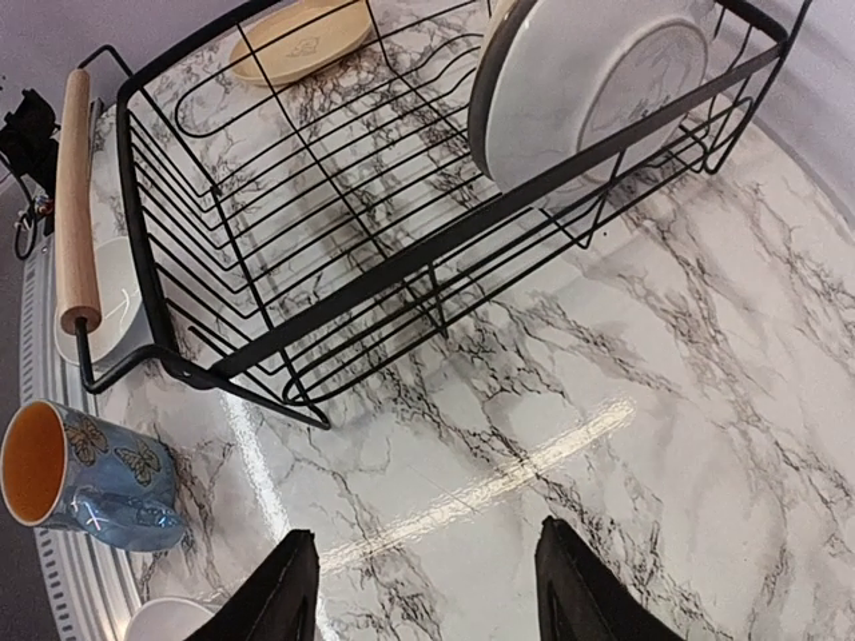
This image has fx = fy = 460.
Prompt: Relative to the patterned mug, is the camera's pointing error a rightward one?
(A) yes
(B) no
Response: (A)

Prompt: If the gripper slid straight sideways into the patterned mug, which side of the patterned mug, as the camera sees it, would take the hit, right or left?
(A) left
(B) right
Response: (B)

Prompt: Within the frame, could more equal-width items be lined up side by side to the left of the white bowl at (116, 273) than to its right?
(A) yes
(B) no
Response: (B)

